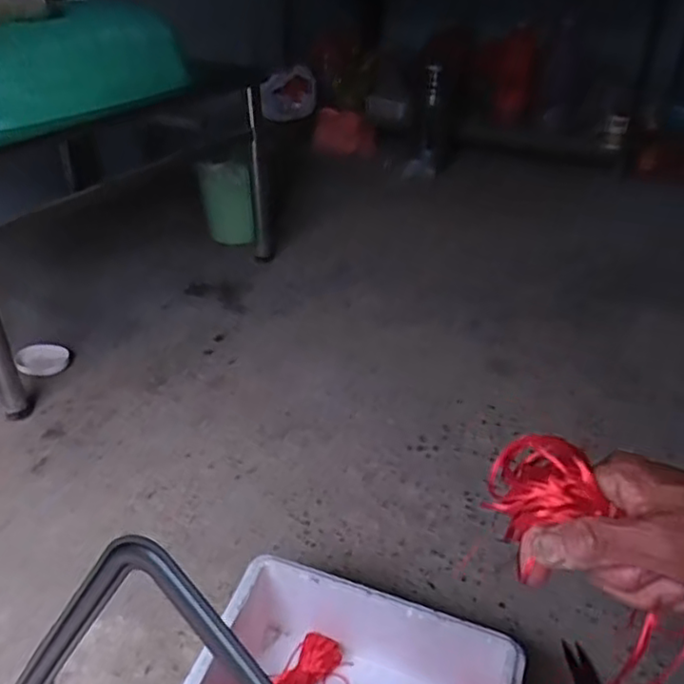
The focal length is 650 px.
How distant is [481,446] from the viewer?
4.104 ft

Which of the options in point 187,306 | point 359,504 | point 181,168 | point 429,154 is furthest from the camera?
point 429,154

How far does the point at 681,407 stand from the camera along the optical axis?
143.0cm

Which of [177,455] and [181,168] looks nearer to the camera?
[177,455]

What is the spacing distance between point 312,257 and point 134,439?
0.834m

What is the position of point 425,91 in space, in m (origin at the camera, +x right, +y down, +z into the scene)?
(0.331, -0.999, 2.585)

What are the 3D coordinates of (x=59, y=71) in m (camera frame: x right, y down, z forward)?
(-0.616, -0.588, 1.368)

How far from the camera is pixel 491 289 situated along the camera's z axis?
1719 mm

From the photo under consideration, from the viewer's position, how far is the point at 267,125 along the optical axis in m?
2.548

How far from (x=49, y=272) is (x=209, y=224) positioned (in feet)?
1.667

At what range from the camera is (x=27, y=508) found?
1.116m

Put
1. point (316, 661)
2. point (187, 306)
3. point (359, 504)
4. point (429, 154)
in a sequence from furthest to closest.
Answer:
point (429, 154) > point (187, 306) > point (359, 504) > point (316, 661)

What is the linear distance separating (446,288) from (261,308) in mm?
491

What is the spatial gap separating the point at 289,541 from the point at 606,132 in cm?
191.5

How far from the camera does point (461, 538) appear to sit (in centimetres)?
105.9

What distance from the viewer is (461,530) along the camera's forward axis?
1.075 meters

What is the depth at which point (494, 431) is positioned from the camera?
50.20 inches

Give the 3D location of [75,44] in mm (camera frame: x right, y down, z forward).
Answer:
(-588, -657, 1387)

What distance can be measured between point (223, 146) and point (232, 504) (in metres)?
1.151

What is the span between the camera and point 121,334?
161.0cm

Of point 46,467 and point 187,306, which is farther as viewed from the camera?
point 187,306

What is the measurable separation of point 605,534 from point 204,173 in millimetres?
1813
